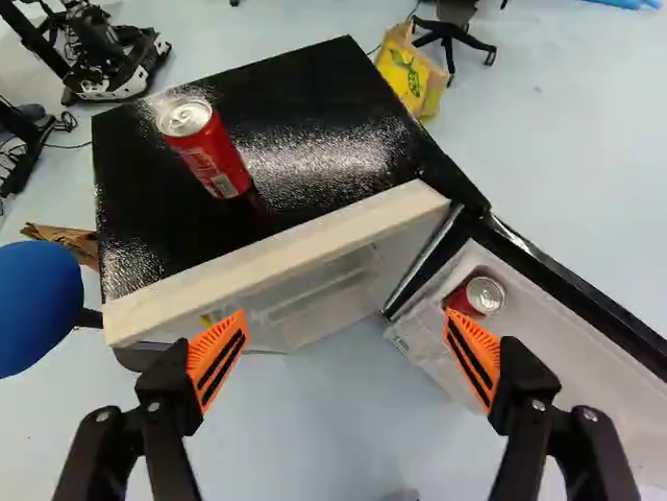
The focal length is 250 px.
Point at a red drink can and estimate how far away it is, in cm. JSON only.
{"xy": [191, 127], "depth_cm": 23.8}
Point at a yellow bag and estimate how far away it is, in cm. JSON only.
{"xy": [413, 75], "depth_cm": 132.5}
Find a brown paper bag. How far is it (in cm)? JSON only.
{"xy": [79, 240], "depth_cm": 88.5}
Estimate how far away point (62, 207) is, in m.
1.30
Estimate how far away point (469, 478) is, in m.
0.83
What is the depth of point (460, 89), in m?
1.56
